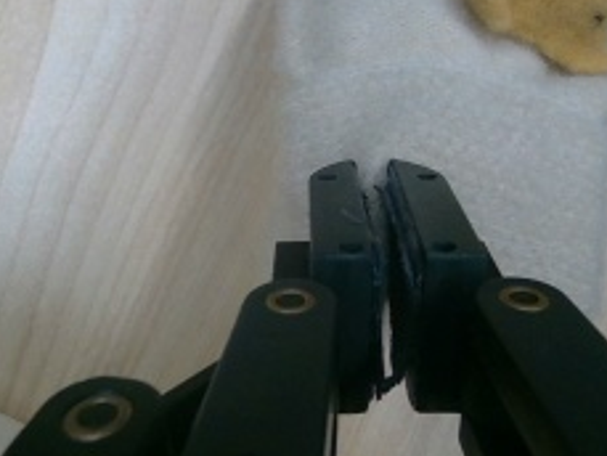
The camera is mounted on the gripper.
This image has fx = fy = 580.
Tell me if the spot at (155,27) is nearer to the camera than 400 millimeters. Yes or no?

yes

I need to know if the spot at (478,383) is closer than 60 millimeters to the camera. Yes or no?

no

What's the as-the-crow-flies distance from the spot at (155,27) to the spot at (91,181)?

54 millimeters

Tell me if the spot at (327,359) is beyond 160 millimeters from the camera. Yes or no?

no

For this image, determine the depth of the spot at (253,147).

185 millimeters

How far away from the viewer does the spot at (197,22) sit?

189 millimeters

Estimate depth: the spot at (430,345).

83 millimeters

